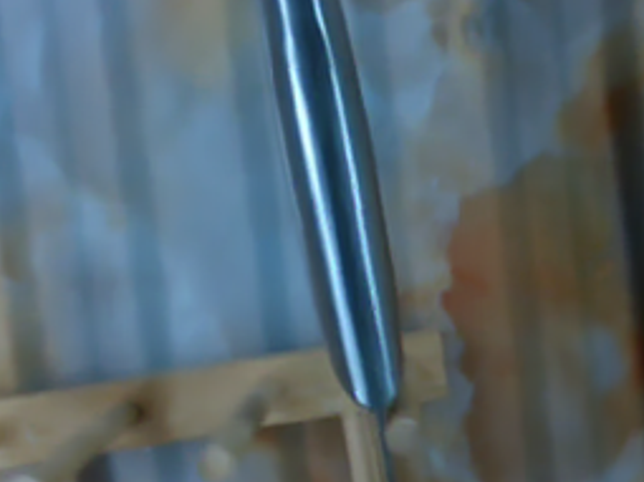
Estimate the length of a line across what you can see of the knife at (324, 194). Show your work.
True span ≈ 2.0 cm
Edge pixels: (296, 199), (378, 185)
Apparent span = √((378 − 296)² + (199 − 185)²) = 83 px
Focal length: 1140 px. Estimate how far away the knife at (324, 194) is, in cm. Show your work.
Depth = focal length × true span ÷ apparent span = 1140 × 2.0 ÷ 83 = 27.5 cm
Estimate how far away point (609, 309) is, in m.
0.373
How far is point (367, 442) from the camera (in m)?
0.375
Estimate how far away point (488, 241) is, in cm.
37.1
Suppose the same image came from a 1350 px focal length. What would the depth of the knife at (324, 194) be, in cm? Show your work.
Depth = focal length × true span ÷ apparent span = 1350 × 2.0 ÷ 83 = 32.5 cm
